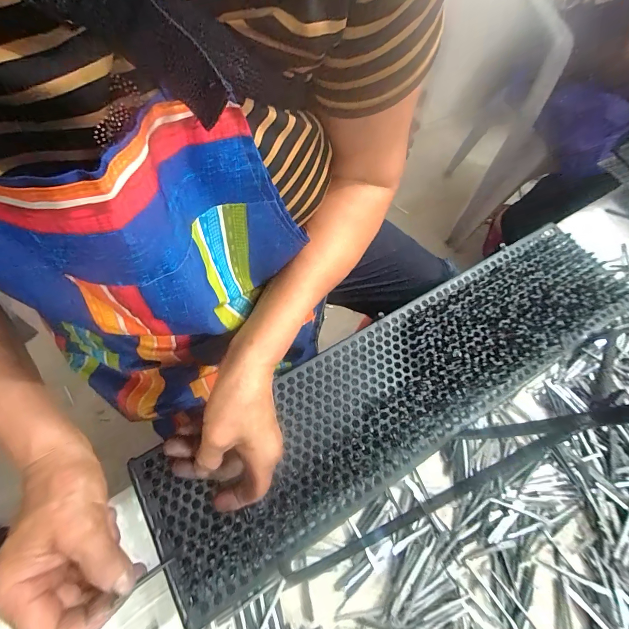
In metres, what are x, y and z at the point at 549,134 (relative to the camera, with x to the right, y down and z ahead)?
(0.613, -0.476, 0.899)

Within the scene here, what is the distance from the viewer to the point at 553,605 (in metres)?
0.365

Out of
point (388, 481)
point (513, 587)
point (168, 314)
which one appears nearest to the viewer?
point (168, 314)

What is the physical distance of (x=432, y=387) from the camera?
0.376 m

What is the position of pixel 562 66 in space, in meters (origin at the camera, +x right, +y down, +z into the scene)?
(0.583, -0.589, 0.805)

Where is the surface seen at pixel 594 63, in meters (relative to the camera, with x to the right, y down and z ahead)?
(0.633, -0.573, 0.778)

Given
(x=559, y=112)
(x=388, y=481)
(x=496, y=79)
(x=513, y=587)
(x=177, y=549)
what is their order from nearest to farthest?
1. (x=177, y=549)
2. (x=388, y=481)
3. (x=513, y=587)
4. (x=559, y=112)
5. (x=496, y=79)

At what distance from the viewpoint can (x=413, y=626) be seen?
1.095ft

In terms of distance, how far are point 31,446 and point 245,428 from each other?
0.154 m

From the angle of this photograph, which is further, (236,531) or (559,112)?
(559,112)

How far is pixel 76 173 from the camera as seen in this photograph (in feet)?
0.372

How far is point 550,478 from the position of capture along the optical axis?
1.338ft

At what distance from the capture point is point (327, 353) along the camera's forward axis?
0.377m

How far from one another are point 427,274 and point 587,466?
303 millimetres

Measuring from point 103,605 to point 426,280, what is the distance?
50.5 cm

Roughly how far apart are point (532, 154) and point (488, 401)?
2.858 ft

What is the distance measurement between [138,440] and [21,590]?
0.299m

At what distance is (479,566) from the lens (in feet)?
1.206

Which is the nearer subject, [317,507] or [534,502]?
[317,507]

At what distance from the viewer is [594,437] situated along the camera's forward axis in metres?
0.426

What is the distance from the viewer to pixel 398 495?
0.387 metres

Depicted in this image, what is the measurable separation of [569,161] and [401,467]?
3.176ft
